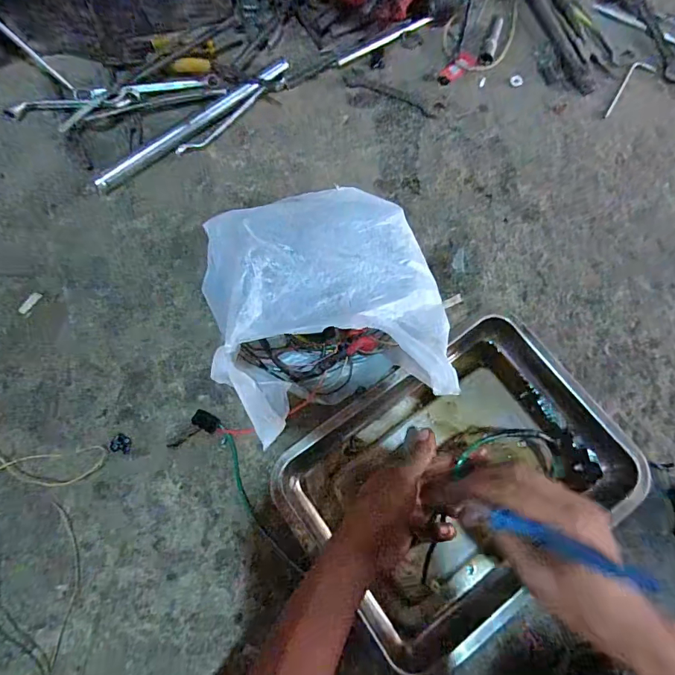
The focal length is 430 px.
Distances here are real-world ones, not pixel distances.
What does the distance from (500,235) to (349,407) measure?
323 mm

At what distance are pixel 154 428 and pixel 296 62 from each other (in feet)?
1.89

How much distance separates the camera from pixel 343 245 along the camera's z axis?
0.49m

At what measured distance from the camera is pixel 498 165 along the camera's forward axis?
0.62m

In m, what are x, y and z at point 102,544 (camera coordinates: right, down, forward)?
(-0.277, 0.245, 0.509)

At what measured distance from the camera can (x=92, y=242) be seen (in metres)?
0.62

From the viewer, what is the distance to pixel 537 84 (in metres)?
0.65

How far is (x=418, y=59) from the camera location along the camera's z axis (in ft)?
2.19

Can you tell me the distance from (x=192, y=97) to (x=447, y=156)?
1.279ft

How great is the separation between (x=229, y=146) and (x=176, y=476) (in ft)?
1.54

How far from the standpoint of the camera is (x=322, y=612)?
0.35 metres

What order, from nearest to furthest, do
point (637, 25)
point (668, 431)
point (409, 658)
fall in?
point (409, 658) < point (668, 431) < point (637, 25)

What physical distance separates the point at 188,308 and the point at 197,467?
20.8cm

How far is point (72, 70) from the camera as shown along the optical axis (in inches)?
26.44

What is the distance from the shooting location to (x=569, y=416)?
1.711 feet

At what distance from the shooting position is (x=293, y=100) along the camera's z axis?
0.66 meters

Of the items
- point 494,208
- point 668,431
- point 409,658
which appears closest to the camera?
point 409,658

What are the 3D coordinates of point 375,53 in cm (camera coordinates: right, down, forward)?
(5.8, -44.0, 67.0)

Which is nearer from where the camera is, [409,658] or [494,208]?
[409,658]

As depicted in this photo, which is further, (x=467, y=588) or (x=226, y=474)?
(x=226, y=474)

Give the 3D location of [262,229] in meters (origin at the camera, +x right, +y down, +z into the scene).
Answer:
(-0.081, -0.116, 0.467)

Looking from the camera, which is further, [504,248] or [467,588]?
[504,248]

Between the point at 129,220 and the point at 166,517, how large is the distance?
410 mm
